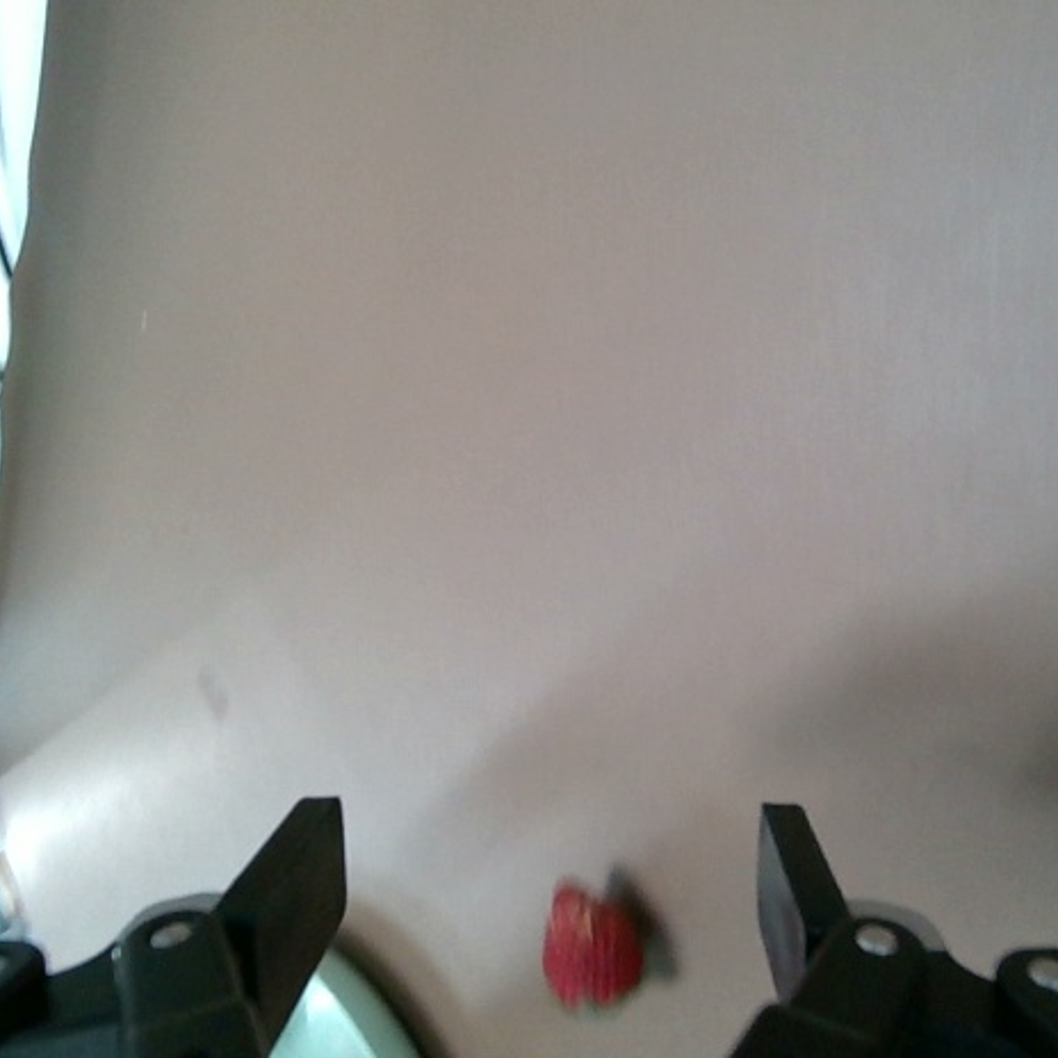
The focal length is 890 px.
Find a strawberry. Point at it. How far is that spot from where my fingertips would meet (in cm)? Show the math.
Where the fingertips would meet: pixel (556, 835), depth ≈ 16.4 cm
Strawberry: pixel (591, 942), depth ≈ 25.9 cm
Ahead = object depth − fingertip depth = 25.9 − 16.4 = 9.5 cm
Right of the fingertips ≈ 0.4 cm
Down from the fingertips ≈ 6.7 cm
Straight-line distance = √(ahead² + right² + down²) = √(9.5² + 0.4² + 6.7²) = 11.6 cm
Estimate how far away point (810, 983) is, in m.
0.101
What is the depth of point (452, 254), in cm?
26.8
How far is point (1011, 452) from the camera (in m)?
0.169
